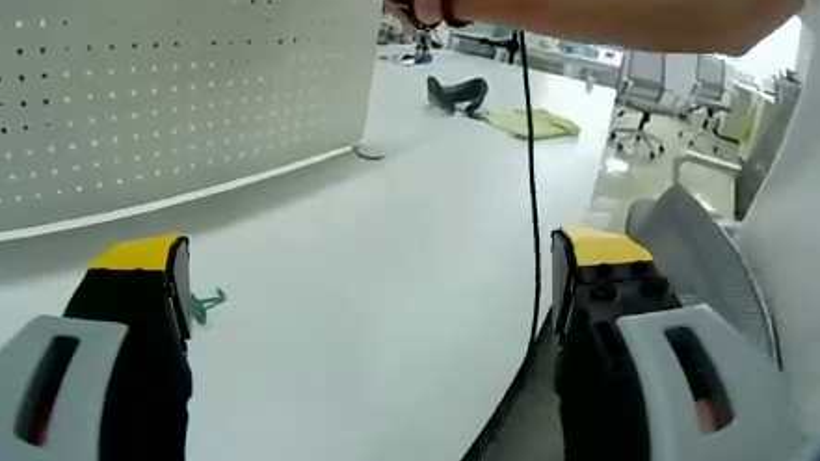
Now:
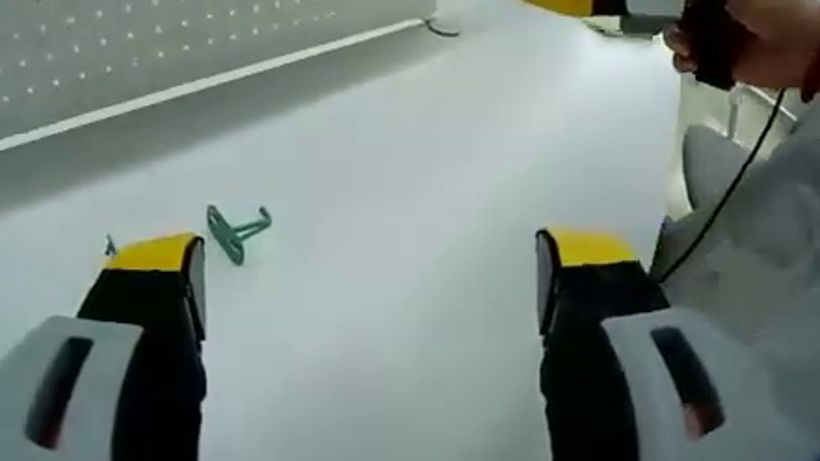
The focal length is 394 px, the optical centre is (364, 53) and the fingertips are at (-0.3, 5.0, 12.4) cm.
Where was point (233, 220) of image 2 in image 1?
[199, 295]
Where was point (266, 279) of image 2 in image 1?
[226, 339]
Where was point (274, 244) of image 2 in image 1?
[232, 318]
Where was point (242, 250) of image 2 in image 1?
[205, 316]
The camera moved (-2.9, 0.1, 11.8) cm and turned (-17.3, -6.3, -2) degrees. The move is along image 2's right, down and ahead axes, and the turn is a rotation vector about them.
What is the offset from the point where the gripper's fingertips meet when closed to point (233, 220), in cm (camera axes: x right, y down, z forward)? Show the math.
Match in image 1: (199, 295)
Lens distortion: too large to triangulate
Depth by eye ~ 24.5 cm
Right of the camera ~ -9.1 cm
Down from the camera ~ 11.6 cm
From the fingertips = (right, down, depth) - fingertips = (-9.1, 11.6, 24.5) - (-0.3, 5.0, 12.4) = (-8.8, 6.6, 12.1) cm
Between the fingers? no
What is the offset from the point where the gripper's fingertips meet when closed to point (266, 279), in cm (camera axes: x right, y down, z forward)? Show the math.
Match in image 1: (226, 339)
Lens distortion: too large to triangulate
Depth by eye ~ 20.9 cm
Right of the camera ~ -6.1 cm
Down from the camera ~ 14.0 cm
From the fingertips = (right, down, depth) - fingertips = (-6.1, 14.0, 20.9) - (-0.3, 5.0, 12.4) = (-5.8, 9.0, 8.5) cm
Between the fingers? no
